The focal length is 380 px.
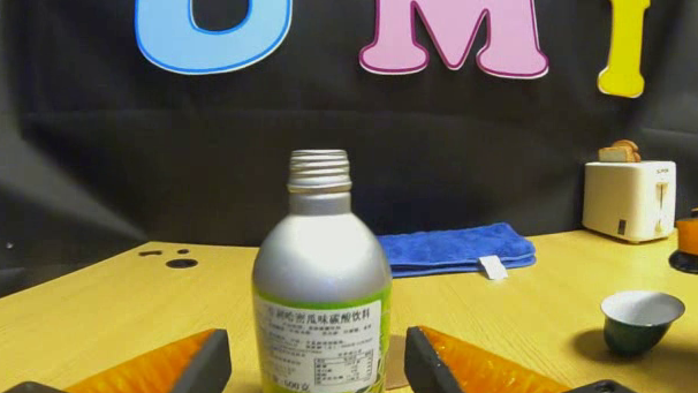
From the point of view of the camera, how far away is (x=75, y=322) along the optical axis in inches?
11.84

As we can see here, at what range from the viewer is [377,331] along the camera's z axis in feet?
0.483

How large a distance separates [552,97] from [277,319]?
0.671m

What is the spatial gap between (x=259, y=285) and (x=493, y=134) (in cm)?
58.4

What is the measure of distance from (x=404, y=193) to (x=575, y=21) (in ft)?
1.690

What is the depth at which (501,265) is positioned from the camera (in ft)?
1.664

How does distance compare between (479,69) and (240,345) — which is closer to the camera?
(240,345)

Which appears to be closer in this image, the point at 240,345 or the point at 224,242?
the point at 240,345

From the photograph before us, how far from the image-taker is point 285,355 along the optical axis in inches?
5.58

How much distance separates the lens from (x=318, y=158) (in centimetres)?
14.9

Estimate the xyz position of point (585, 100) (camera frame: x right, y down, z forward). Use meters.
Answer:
(0.480, -0.200, 0.603)

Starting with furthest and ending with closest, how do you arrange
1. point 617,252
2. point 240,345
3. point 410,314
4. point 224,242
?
1. point 224,242
2. point 617,252
3. point 410,314
4. point 240,345

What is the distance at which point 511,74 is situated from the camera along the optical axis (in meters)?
0.570

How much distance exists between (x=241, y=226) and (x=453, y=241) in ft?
1.247

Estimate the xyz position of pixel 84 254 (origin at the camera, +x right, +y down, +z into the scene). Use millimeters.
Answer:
(-530, 150, 601)

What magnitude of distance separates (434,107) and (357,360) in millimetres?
533

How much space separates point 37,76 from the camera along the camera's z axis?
489 millimetres

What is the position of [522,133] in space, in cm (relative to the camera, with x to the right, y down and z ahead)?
(32.5, -12.6, 62.2)

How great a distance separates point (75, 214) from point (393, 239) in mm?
623

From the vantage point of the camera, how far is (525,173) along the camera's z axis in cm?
65.4

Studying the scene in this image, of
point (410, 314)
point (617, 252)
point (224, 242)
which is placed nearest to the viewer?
point (410, 314)

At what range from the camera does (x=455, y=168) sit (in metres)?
0.637
